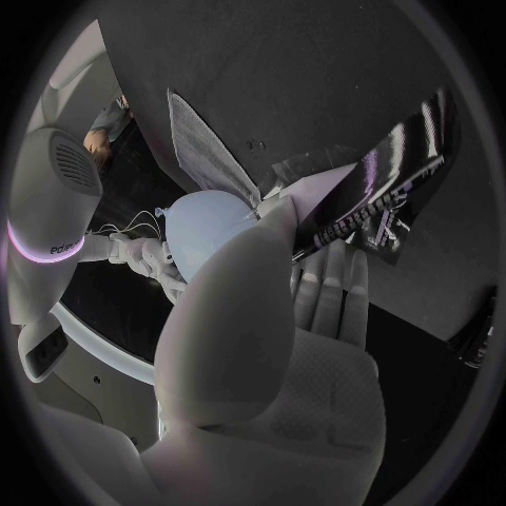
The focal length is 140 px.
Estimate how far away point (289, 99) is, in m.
0.076
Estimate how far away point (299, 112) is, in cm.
8.0
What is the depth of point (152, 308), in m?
1.172
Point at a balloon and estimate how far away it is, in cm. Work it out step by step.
Location: (199, 224)
Edges: (171, 250), (234, 196)
Span in pixels = sqrt((234 - 171)^2 + (250 - 196)^2) = 83 px
Actual span: about 13.4 cm
Depth = focal length * actual span / span in pixels = 140 * 13.4 / 83 = 22.6 cm
